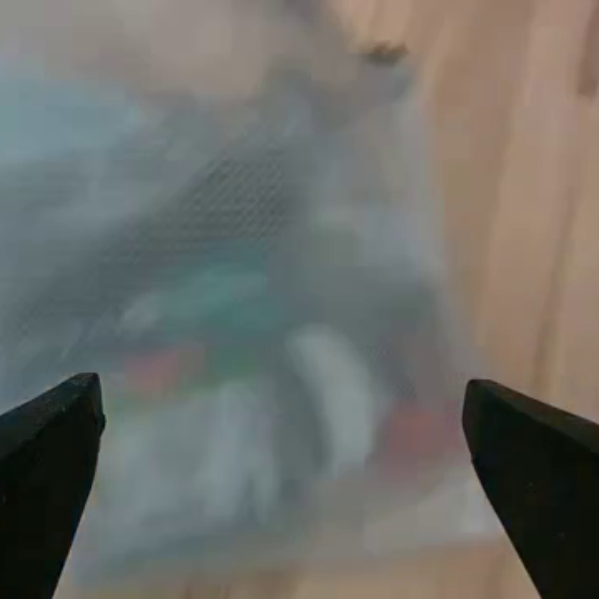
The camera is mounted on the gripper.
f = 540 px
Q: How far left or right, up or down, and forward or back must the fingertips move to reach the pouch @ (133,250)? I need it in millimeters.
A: 52 millimeters to the left, then 2 millimeters up, then 117 millimeters forward
